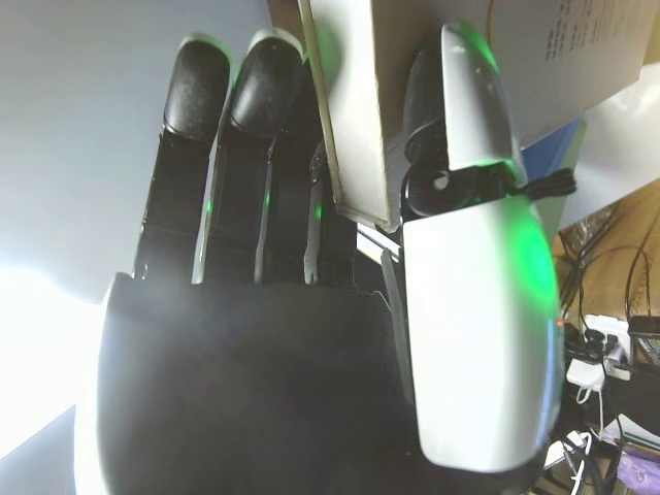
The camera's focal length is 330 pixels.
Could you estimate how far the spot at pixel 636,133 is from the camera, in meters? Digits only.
0.345

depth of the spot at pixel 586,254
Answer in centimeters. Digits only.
80.0

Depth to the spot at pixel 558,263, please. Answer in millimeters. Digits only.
851

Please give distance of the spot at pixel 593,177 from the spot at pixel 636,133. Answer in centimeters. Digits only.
7.9

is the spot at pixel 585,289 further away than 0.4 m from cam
Yes.

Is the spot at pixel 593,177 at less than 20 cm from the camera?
No.

